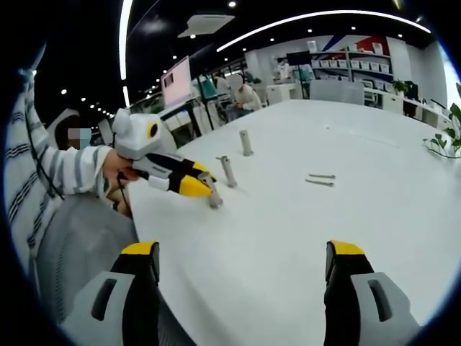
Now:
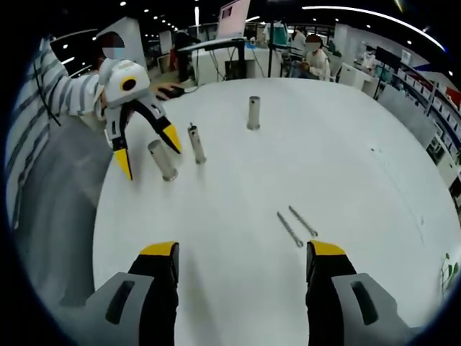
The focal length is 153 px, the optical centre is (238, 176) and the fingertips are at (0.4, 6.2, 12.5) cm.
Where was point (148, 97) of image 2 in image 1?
[161, 148]
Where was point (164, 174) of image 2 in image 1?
[211, 203]
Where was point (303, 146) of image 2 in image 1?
[288, 148]
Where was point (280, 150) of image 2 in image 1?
[277, 156]
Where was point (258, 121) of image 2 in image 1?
[251, 148]
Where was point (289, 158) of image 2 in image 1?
[286, 157]
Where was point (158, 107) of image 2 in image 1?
[175, 154]
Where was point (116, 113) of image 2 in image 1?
[147, 162]
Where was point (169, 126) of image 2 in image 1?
[195, 163]
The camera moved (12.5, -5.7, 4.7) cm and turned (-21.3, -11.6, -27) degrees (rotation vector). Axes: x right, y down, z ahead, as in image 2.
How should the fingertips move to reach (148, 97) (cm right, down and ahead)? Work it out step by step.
In image 1: (161, 148)
Lens distortion: too large to triangulate
Estimated depth ≈ 20.3 cm
Right of the camera ≈ -15.4 cm
Down from the camera ≈ -13.5 cm
Offset = (right, down, depth) - fingertips = (-15.4, -13.5, 20.3) - (0.4, 6.2, 12.5) = (-15.8, -19.7, 7.8) cm
Would closing now pinch that exact spot? no
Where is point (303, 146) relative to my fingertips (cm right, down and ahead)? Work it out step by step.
In image 1: (288, 148)
Lens distortion: small
Without the rotation = (288, 148) rotated by (21.3, 11.6, 27) degrees = (358, 120)
Parallax in x = 358 - 303 = 55 px
Pixels from centre = 358 - 238 = 120 px
Depth = (focal length · move right - pixels from centre · move ahead) / parallax = (153 · 12.5 - 120 · 4.7) / 55 = (1912.5 - 564) / 55 = 1348.5 / 55 = 24.5 cm
Right of the camera ≈ 11.4 cm
Down from the camera ≈ -5.1 cm
Offset = (right, down, depth) - fingertips = (11.4, -5.1, 24.5) - (0.4, 6.2, 12.5) = (11.0, -11.3, 12.0) cm
Would closing now pinch that exact spot? no
